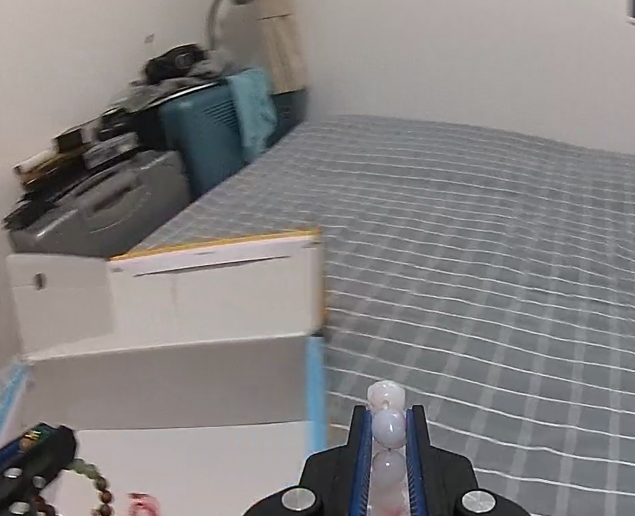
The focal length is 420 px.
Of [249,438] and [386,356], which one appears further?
[386,356]

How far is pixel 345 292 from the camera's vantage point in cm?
61.3

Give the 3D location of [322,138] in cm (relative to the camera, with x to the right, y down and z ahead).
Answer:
(0.5, -35.0, 118.7)

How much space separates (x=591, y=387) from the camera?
38.3 centimetres

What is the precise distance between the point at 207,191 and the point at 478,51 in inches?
32.20

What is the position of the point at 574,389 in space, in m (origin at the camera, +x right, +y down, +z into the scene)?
(0.285, 0.143, 0.384)

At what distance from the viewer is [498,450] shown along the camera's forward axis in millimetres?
340

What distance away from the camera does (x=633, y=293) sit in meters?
0.51

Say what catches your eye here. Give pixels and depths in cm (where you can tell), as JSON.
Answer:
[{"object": "white box", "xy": [165, 377], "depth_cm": 38.1}, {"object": "pale pink bead bracelet", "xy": [388, 473]}]

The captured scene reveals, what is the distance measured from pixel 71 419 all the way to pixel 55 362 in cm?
9.8

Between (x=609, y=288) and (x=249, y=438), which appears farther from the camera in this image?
(x=609, y=288)

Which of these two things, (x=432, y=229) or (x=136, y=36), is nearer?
(x=432, y=229)

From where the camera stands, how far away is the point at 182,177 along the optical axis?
1032 millimetres

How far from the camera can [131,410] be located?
1.333 feet

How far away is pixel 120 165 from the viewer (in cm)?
94.0

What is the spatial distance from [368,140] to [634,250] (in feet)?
2.42

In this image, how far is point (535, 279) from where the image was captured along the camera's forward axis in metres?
0.58

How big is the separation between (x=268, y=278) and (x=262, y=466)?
27.7cm
